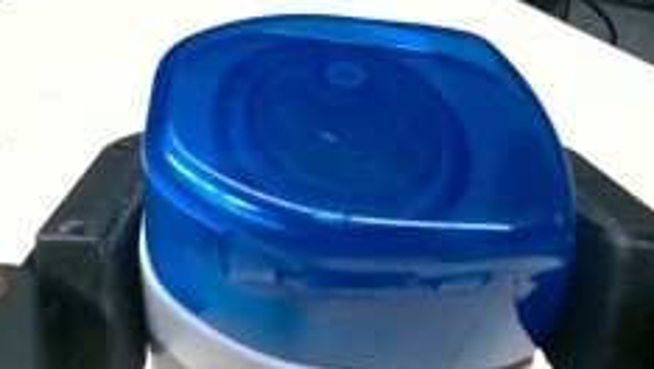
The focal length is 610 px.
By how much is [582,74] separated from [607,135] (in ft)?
0.162

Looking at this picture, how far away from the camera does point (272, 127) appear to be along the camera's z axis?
7.0 cm

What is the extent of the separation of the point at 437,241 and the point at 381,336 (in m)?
0.013

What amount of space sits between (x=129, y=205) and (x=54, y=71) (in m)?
0.313

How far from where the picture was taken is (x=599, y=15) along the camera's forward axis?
1.517 meters

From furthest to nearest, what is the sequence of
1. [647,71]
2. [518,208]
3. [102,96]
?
1. [647,71]
2. [102,96]
3. [518,208]

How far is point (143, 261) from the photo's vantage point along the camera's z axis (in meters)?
0.075

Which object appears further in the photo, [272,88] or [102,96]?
[102,96]

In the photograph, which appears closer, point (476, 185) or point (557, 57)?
point (476, 185)

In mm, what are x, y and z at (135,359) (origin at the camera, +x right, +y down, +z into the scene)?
(-26, 23, 82)

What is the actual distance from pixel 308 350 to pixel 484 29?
1.169 feet

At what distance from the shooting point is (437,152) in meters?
0.071

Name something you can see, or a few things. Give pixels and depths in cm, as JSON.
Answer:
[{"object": "blue cap", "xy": [353, 199], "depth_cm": 6.5}]

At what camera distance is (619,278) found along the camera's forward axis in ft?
0.244

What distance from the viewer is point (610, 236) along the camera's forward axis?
75mm

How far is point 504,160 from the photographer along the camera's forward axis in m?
0.072

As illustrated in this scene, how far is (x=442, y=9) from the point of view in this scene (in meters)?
0.401

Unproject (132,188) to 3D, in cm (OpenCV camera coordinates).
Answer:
(-2.6, 0.1, 8.0)
